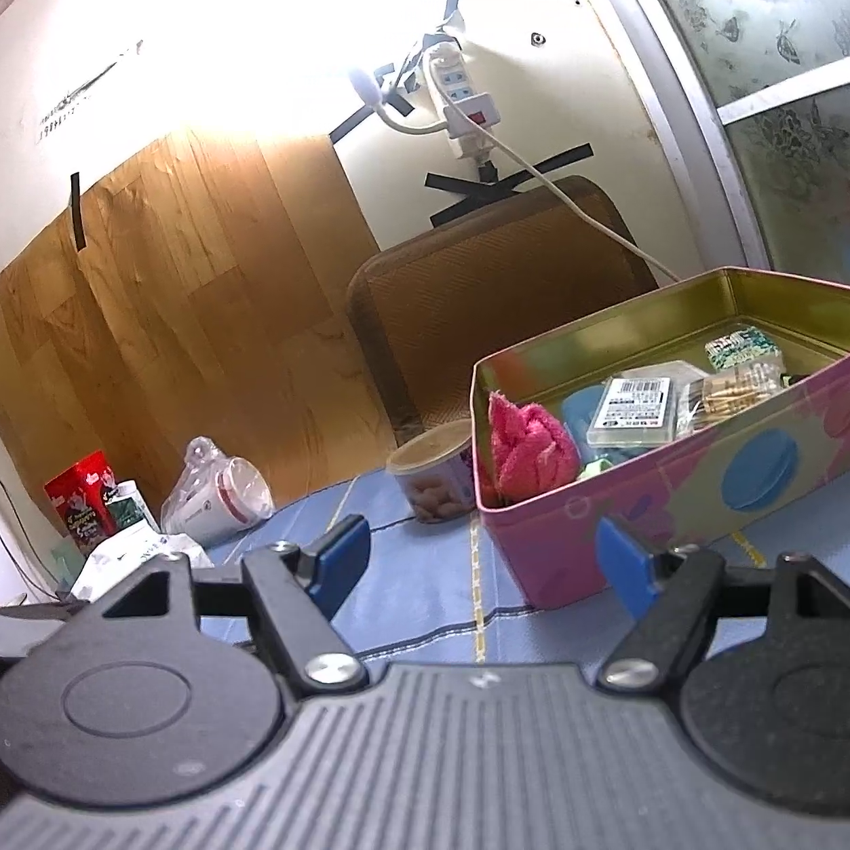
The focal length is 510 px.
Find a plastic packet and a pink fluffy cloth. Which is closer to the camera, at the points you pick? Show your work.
Plastic packet: pixel (722, 395), depth ≈ 29.9 cm
Pink fluffy cloth: pixel (534, 450), depth ≈ 33.7 cm
Compare the depths: 29.9 < 33.7
Answer: plastic packet
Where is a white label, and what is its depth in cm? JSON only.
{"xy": [631, 401], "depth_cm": 33.8}
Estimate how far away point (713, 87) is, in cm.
49.3
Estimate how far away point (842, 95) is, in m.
0.31
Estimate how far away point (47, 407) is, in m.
0.60
